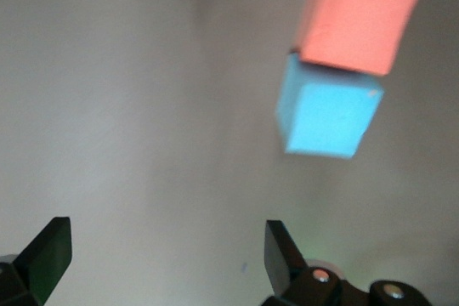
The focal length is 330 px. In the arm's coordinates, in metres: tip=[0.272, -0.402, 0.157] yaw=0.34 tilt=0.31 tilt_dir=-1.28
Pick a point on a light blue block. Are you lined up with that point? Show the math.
Light blue block: pixel (327, 104)
Spot straight below the gripper: (181, 109)
Gap right in the image ≈ 0.116 m
Gap up in the image ≈ 0.026 m
Image right, in the arm's axes = (cos(yaw), sin(yaw)) = (cos(0.34), sin(0.34)) = (0.943, 0.333)
Image up, in the arm's axes = (-sin(yaw), cos(yaw)) = (-0.333, 0.943)
Move = gap right * image right + gap up * image up = 0.116 * (0.943, 0.333) + 0.026 * (-0.333, 0.943) = (0.101, 0.063) m
Target = tip + move = (0.272, -0.402) + (0.101, 0.063) = (0.373, -0.339) m
Length of the move = sqrt(0.101^2 + 0.063^2) = 0.119 m
Lined up (within 0.02 m)? 0.119 >= 0.02, so no
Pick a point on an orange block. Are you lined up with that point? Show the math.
Orange block: pixel (358, 11)
Spot straight below the gripper: (181, 109)
Gap right in the image ≈ 0.125 m
Gap up in the image ≈ 0.096 m
Image right, in the arm's axes = (cos(yaw), sin(yaw)) = (cos(0.34), sin(0.34)) = (0.943, 0.333)
Image up, in the arm's axes = (-sin(yaw), cos(yaw)) = (-0.333, 0.943)
Move = gap right * image right + gap up * image up = 0.125 * (0.943, 0.333) + 0.096 * (-0.333, 0.943) = (0.086, 0.132) m
Target = tip + move = (0.272, -0.402) + (0.086, 0.132) = (0.358, -0.270) m
Length of the move = sqrt(0.086^2 + 0.132^2) = 0.158 m
Lined up (within 0.02 m)? 0.158 >= 0.02, so no
